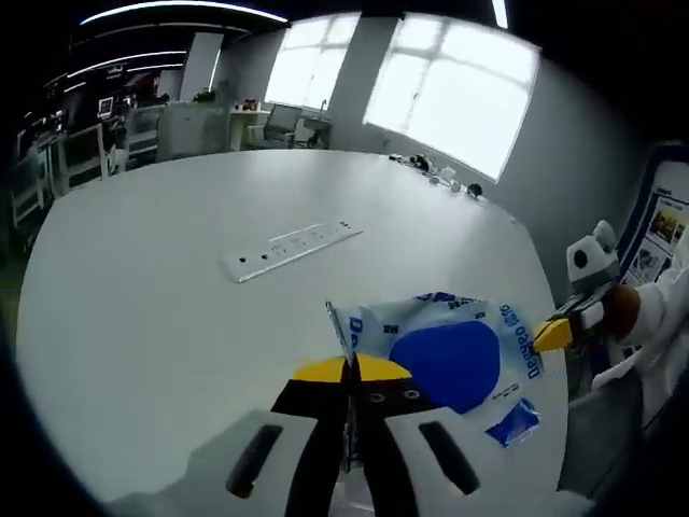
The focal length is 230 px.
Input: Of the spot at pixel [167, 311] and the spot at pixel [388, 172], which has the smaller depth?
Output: spot at pixel [167, 311]
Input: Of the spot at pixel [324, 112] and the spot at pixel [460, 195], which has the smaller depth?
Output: spot at pixel [460, 195]
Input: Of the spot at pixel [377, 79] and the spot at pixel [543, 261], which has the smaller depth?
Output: spot at pixel [543, 261]
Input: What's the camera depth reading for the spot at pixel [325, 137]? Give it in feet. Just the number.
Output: 9.3
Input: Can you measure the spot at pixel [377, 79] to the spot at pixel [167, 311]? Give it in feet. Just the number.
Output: 9.8
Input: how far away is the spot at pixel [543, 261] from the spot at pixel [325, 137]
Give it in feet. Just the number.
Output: 10.2
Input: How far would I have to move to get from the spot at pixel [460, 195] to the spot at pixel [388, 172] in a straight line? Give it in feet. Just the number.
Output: 1.7
